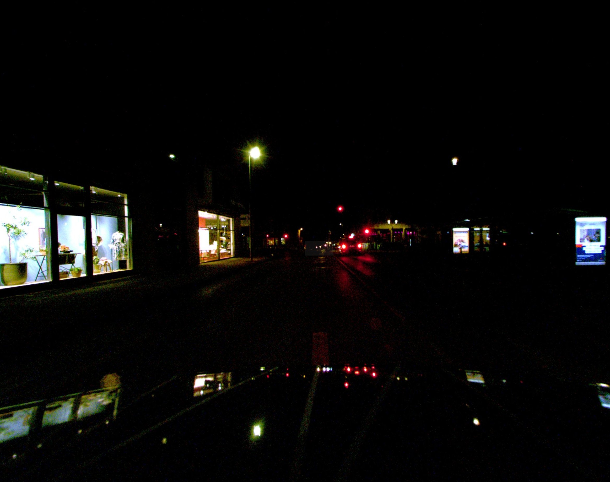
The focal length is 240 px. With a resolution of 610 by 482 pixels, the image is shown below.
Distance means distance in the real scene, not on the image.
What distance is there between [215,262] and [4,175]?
11.6m

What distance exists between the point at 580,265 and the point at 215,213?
66.2 ft

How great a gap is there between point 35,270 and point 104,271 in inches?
77.6

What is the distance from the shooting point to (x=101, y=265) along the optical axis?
9658mm

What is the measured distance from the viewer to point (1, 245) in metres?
7.39

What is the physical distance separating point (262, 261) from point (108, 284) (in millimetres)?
10262

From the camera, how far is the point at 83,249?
8.77 metres

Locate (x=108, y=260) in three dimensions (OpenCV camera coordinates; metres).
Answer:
(-8.22, 0.84, 10.64)

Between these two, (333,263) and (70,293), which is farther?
(333,263)

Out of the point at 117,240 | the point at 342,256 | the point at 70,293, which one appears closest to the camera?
the point at 70,293

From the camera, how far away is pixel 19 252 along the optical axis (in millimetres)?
7751

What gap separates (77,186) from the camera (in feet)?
28.2

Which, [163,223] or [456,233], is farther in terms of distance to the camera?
[456,233]

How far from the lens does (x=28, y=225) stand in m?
7.71

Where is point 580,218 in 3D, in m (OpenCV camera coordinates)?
(11.91, -0.98, 9.55)

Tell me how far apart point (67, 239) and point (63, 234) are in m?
0.22

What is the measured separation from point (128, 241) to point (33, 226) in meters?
2.78

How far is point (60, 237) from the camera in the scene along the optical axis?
8820mm

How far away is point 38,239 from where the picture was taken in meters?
8.21

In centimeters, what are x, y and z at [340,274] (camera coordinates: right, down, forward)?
(182, 165, 1155)

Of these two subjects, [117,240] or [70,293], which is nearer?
[70,293]

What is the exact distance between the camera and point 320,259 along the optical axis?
21146mm

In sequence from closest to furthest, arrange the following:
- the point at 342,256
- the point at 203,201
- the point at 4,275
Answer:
the point at 4,275, the point at 203,201, the point at 342,256
